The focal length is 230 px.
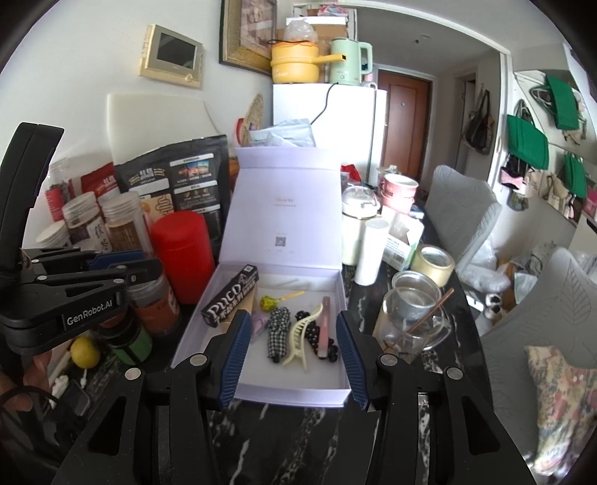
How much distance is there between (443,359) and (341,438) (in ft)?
0.704

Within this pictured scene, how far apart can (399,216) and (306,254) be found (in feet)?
0.807

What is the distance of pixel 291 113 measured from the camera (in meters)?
0.898

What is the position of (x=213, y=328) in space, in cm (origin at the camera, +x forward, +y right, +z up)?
(35.1, -13.2, -12.3)

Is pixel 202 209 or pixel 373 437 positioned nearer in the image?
pixel 373 437

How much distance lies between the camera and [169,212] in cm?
39.8

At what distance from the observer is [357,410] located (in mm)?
246

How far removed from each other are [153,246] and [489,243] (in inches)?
88.48

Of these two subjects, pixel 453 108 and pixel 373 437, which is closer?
pixel 373 437

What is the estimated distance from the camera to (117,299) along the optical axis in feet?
0.333

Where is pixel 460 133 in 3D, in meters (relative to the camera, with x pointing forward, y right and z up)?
(2.036, 2.115, 1.543)

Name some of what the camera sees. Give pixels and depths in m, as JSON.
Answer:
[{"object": "lavender box", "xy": [299, 396], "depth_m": 0.236}, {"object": "pink bar", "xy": [324, 328], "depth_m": 0.327}, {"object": "small yellow-green lollipop", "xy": [269, 302], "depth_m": 0.378}, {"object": "checked fabric scrunchie", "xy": [278, 332], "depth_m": 0.326}]

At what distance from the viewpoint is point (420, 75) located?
230.5 cm

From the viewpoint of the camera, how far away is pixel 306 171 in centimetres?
47.3

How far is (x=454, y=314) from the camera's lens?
0.374 m

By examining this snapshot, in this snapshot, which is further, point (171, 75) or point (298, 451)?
point (171, 75)

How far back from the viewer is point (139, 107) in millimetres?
353

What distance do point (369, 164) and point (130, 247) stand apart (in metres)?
0.994
